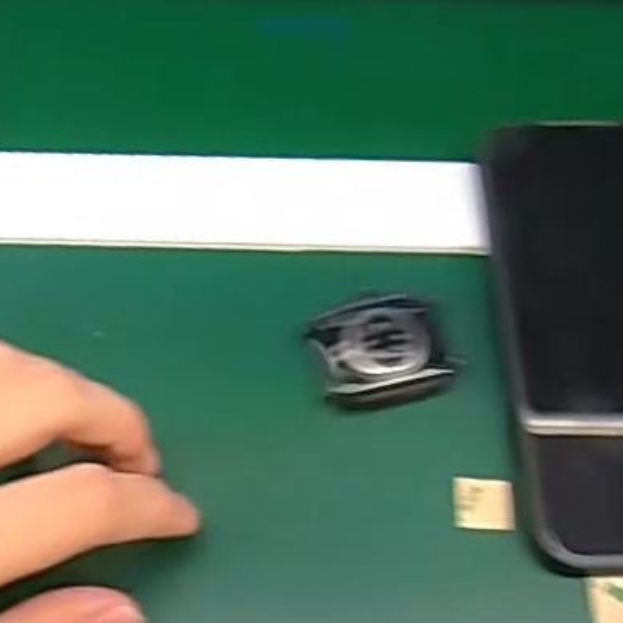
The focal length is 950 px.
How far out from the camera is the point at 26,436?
239 mm

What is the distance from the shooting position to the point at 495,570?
0.982ft

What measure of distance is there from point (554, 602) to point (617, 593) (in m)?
0.019

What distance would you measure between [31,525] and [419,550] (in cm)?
13.1

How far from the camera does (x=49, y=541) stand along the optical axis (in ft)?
0.731

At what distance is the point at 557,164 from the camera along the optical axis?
345mm

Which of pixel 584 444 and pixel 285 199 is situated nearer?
pixel 584 444

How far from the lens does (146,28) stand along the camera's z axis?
1048 millimetres

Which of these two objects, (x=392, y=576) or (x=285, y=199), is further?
(x=285, y=199)

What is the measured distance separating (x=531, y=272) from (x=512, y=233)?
0.053ft

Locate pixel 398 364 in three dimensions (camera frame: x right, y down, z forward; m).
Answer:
(0.028, 0.017, 0.315)

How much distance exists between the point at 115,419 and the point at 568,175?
0.185 m

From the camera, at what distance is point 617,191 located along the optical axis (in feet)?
1.124

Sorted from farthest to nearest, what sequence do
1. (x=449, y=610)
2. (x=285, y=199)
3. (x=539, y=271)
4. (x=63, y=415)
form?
1. (x=285, y=199)
2. (x=539, y=271)
3. (x=449, y=610)
4. (x=63, y=415)

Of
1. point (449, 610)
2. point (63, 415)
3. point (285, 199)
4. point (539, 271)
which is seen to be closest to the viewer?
point (63, 415)

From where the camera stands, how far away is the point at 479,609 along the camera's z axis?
0.967ft

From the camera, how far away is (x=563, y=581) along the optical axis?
0.296 meters

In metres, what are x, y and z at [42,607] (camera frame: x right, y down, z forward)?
(-0.069, 0.075, 0.250)

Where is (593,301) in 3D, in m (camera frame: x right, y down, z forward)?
(0.095, -0.004, 0.326)

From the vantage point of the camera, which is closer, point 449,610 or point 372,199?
point 449,610

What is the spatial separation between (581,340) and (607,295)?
0.063 ft

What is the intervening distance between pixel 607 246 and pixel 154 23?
0.815 meters

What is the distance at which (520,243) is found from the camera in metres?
0.337
